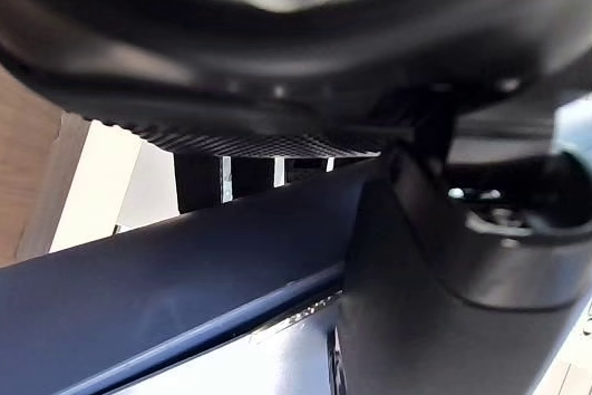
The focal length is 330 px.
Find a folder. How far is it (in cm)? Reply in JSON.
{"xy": [109, 308], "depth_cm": 7.7}
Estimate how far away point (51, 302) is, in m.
0.08
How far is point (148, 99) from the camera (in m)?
0.05
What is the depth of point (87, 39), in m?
0.05
